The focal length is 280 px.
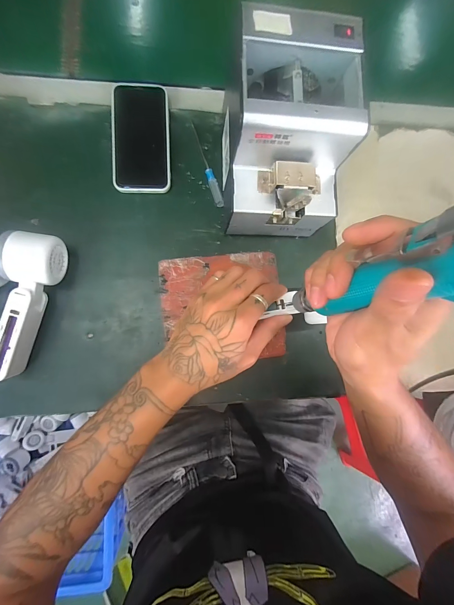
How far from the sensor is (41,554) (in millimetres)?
241

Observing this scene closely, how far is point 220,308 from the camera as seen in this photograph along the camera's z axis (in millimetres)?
258

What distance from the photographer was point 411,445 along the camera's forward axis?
266 mm

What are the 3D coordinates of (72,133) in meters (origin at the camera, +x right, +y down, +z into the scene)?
(-0.204, -0.222, 0.366)

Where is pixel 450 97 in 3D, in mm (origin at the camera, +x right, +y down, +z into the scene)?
(1153, -1056, 1437)

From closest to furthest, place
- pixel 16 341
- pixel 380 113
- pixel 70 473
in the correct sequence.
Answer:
pixel 70 473, pixel 16 341, pixel 380 113

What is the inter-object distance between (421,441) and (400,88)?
2.209 m

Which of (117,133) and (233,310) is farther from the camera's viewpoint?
(117,133)

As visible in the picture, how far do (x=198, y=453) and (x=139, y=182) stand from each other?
42.8 centimetres

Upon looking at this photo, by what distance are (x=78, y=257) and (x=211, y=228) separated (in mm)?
175

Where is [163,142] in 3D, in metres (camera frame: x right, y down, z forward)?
(-0.085, -0.216, 0.374)

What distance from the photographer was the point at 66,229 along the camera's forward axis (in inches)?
13.95

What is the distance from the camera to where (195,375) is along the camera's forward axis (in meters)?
0.268

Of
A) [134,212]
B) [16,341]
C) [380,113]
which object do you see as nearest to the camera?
[16,341]

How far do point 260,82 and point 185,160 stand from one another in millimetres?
131

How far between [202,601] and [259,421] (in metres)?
0.307

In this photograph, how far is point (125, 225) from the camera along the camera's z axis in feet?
1.191

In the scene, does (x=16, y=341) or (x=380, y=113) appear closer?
(x=16, y=341)

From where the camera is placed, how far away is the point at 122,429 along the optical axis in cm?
25.9

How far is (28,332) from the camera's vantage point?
1.041 feet

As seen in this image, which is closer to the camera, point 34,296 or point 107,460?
point 107,460

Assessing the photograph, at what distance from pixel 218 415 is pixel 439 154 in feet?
1.903

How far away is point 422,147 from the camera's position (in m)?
0.440
